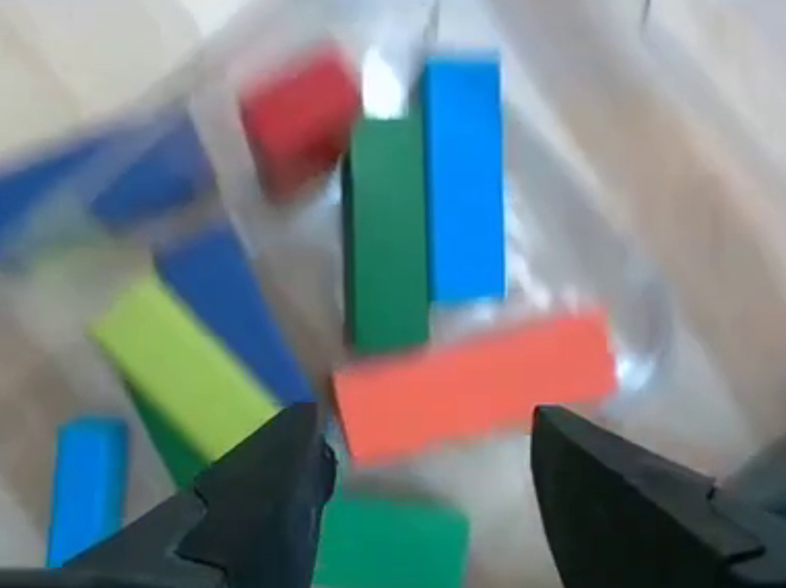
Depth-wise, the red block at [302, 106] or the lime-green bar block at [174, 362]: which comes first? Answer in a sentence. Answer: Checking the red block at [302, 106] against the lime-green bar block at [174, 362], the one with less depth is the red block.
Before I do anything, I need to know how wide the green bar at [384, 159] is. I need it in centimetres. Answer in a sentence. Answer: To fit around the green bar at [384, 159], the fingers should spread 2.5 centimetres.
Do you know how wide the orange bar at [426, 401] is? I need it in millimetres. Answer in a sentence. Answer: For the orange bar at [426, 401], the width is 31 millimetres.
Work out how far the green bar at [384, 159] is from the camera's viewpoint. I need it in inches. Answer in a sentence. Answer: From the lens, the green bar at [384, 159] is about 8.2 inches away.
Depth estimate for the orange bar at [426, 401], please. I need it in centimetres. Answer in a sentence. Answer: Along the camera's viewing axis, the orange bar at [426, 401] is 21.5 centimetres out.
